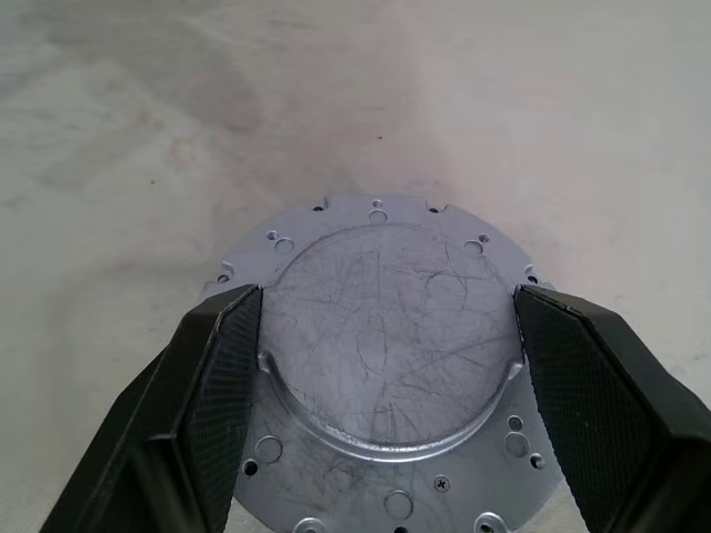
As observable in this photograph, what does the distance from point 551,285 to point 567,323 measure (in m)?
0.041

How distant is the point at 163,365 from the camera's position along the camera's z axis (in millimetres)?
62

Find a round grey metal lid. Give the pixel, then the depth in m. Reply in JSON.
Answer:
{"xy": [389, 355], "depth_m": 0.089}

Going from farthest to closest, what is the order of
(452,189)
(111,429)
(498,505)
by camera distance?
(452,189)
(498,505)
(111,429)

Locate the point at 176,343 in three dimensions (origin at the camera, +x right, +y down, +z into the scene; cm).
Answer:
(-2.6, 1.2, 6.7)

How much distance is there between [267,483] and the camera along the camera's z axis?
0.079m

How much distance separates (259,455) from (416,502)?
3.0 centimetres

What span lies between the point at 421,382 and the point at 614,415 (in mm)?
35

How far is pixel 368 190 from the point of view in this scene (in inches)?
4.60

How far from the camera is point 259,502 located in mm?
78

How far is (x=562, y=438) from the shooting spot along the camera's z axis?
0.244 ft

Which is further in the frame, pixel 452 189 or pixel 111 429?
pixel 452 189

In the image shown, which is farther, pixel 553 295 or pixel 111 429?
pixel 553 295

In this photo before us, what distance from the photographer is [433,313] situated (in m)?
0.090

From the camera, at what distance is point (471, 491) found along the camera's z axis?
0.080 metres

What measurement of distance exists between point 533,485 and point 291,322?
2.21 inches

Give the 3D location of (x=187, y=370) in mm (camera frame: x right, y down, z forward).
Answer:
(-23, 15, 61)

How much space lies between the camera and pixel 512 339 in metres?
0.089
